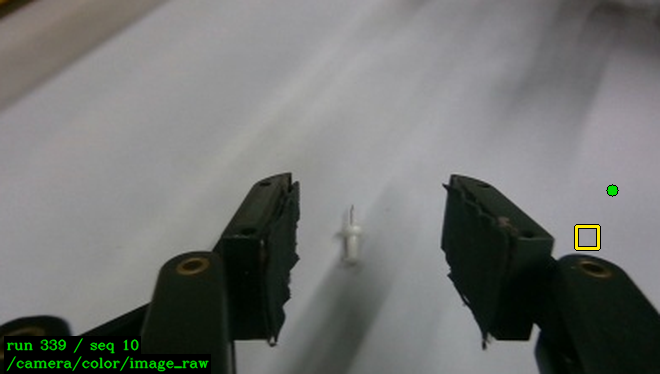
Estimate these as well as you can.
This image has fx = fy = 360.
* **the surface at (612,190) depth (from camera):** 17 centimetres
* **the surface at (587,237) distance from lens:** 16 centimetres
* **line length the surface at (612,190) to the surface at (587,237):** 3 centimetres
